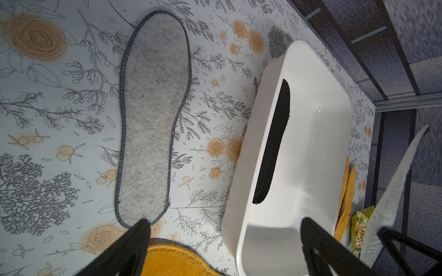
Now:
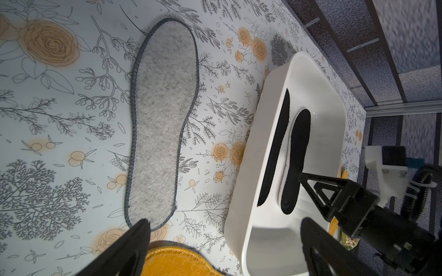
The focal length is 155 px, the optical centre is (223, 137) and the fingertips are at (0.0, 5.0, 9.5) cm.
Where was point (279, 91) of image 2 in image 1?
[275, 81]
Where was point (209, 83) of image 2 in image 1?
[202, 76]
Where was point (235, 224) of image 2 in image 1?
[230, 222]
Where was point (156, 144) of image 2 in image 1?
[147, 138]
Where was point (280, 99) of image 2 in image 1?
[277, 90]
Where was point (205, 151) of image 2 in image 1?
[200, 146]
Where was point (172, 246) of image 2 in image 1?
[166, 244]
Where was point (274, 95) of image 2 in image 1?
[271, 86]
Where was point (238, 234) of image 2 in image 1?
[233, 232]
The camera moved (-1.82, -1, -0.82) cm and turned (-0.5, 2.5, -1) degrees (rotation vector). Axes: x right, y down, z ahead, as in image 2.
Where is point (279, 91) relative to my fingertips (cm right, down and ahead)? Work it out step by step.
Match in image 1: (275, 81)
Lens distortion: small
Without the rotation = (275, 81) rotated by (0.5, -2.5, 1) degrees = (269, 81)
Disparity in x = 269 - 279 = -10 px
Pixels from centre = 269 - 223 = 46 px
Depth = (focal length * move right - pixels from centre * move ahead) / disparity = (155 * (-1.82) - 46 * (-0.82)) / (-10) = (-282.1 - (-37.72)) / (-10) = -244.38 / (-10) = 24.4 cm
Right of the camera ≈ 8.8 cm
Down from the camera ≈ -6.8 cm
From the fingertips = (right, down, depth) - fingertips = (8.8, -6.8, 24.4) - (0.0, 5.0, 9.5) = (8.8, -11.8, 14.9) cm
Would closing now pinch that exact spot? no
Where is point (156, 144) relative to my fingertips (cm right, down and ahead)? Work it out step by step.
Match in image 1: (147, 138)
Lens distortion: small
Without the rotation = (147, 138) rotated by (0.5, -2.5, 1) degrees = (138, 135)
Disparity in x = 138 - 156 = -18 px
Pixels from centre = 138 - 223 = -85 px
Depth = (focal length * move right - pixels from centre * move ahead) / disparity = (155 * (-1.82) - (-85) * (-0.82)) / (-18) = (-282.1 - 69.7) / (-18) = -351.8 / (-18) = 19.5 cm
Right of the camera = (x - centre x) * depth / focal length = (156 - 223) * 19.5 / 155 = -8.4 cm
Down from the camera = (y - centre y) * depth / focal length = (144 - 137) * 19.5 / 155 = 0.9 cm
From the fingertips = (right, down, depth) - fingertips = (-8.4, 0.9, 19.5) - (0.0, 5.0, 9.5) = (-8.4, -4.1, 10.0) cm
Would closing now pinch that exact spot? no
